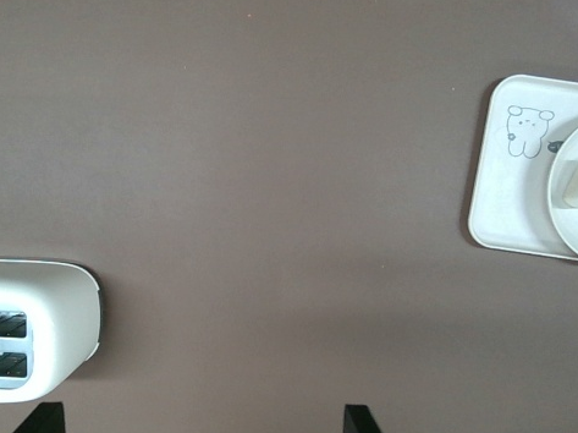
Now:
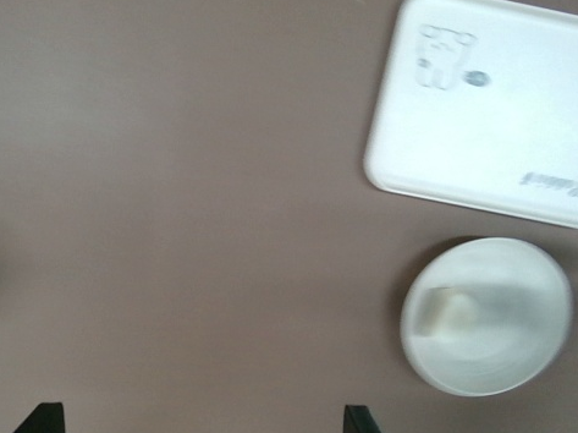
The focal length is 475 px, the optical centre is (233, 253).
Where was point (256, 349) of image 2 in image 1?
[374, 395]
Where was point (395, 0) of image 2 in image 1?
[484, 87]
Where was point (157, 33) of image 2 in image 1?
[284, 123]
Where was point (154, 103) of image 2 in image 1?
[282, 180]
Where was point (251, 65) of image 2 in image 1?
[364, 145]
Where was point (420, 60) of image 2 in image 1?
[509, 134]
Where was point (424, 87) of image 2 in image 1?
[514, 157]
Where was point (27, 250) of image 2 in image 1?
[168, 312]
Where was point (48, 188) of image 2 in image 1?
[188, 257]
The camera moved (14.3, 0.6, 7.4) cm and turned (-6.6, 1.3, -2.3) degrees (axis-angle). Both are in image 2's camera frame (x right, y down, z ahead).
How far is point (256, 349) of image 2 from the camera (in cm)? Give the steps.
Match in image 1: (374, 395)
Lens distortion: small
Corrected for the turn = (374, 395) rotated by (6.6, -1.3, 2.3) degrees = (354, 342)
Shift in x = 354 - 256 = 98 px
Pixels from centre = 354 - 233 = 121 px
Depth = (focal length * move right - pixels from centre * move ahead) / shift = (475 * 14.3 - 121 * 7.4) / 98 = (6792.5 - 895.4) / 98 = 5897.1 / 98 = 60.2 cm
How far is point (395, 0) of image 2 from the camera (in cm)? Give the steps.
Match in image 1: (484, 87)
Lens distortion: small
Corrected for the turn = (484, 87) rotated by (6.6, -1.3, 2.3) degrees = (490, 36)
Shift in x = 490 - 395 = 95 px
Pixels from centre = 490 - 233 = 257 px
Depth = (focal length * move right - pixels from centre * move ahead) / shift = (475 * 14.3 - 257 * 7.4) / 95 = (6792.5 - 1901.8) / 95 = 4890.7 / 95 = 51.5 cm
